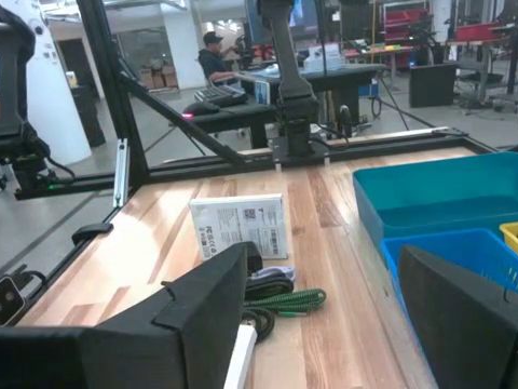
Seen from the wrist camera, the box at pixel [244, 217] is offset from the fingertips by 7.1 centimeters left.
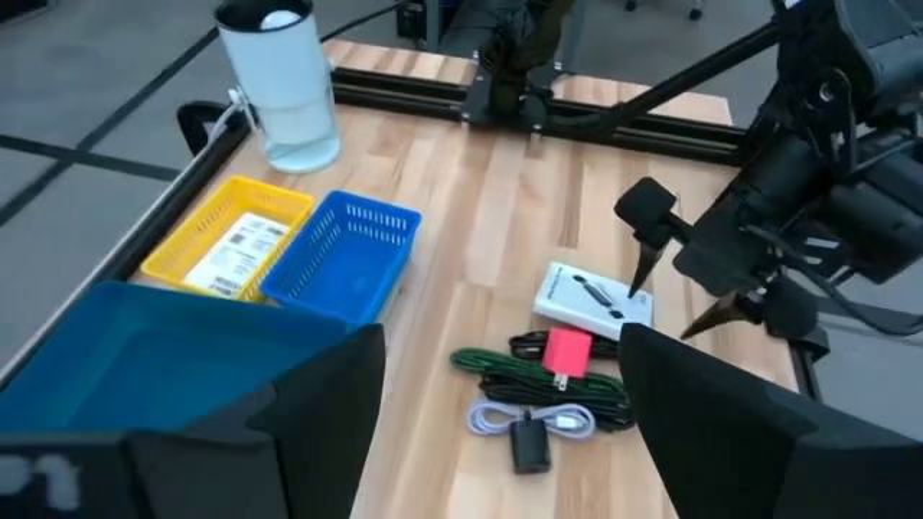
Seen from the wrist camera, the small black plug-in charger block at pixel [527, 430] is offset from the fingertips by 4.3 centimeters right.
